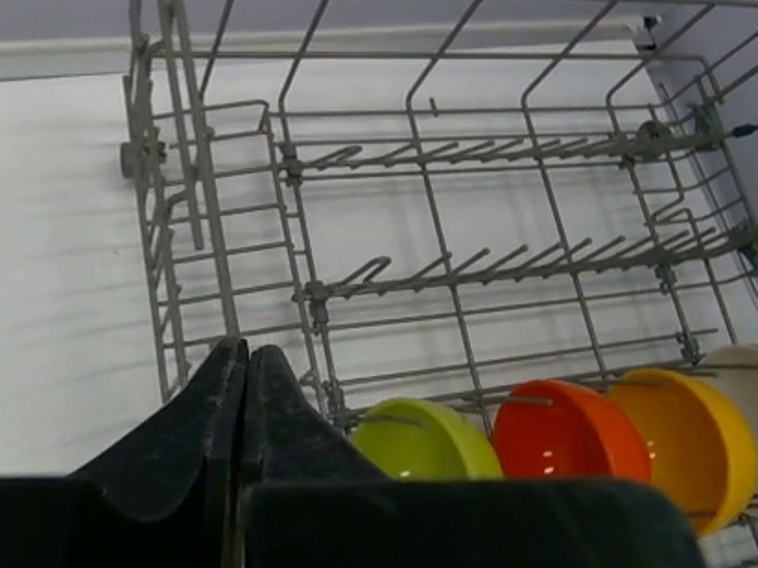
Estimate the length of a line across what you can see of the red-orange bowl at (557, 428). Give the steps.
True size ≈ 9.3 cm
Opposite edges: (495, 427), (637, 433)
Size in pixels = √((637 - 495)² + (433 - 427)²) = 142 px
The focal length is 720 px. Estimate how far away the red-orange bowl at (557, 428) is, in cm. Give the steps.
Depth = focal length × true size / size in pixels = 720 × 9.3 / 142 = 47.2 cm
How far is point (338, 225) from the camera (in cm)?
54.0
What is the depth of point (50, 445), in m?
0.462
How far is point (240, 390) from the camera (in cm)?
11.4
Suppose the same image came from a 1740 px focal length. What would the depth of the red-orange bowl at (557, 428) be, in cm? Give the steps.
Depth = focal length × true size / size in pixels = 1740 × 9.3 / 142 = 114.0 cm
